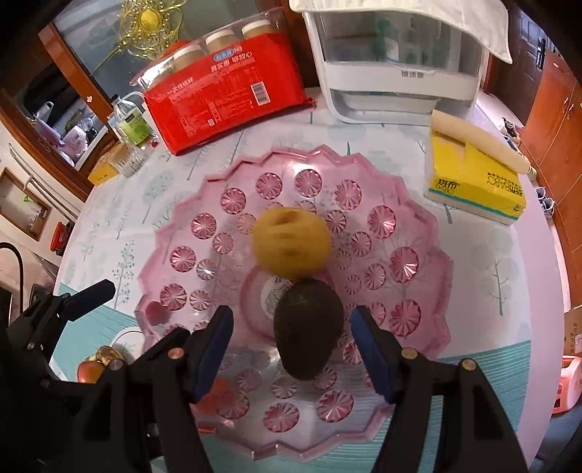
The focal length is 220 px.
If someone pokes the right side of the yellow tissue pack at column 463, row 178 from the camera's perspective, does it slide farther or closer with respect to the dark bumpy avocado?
Closer.
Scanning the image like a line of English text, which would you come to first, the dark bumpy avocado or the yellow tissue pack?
The dark bumpy avocado.
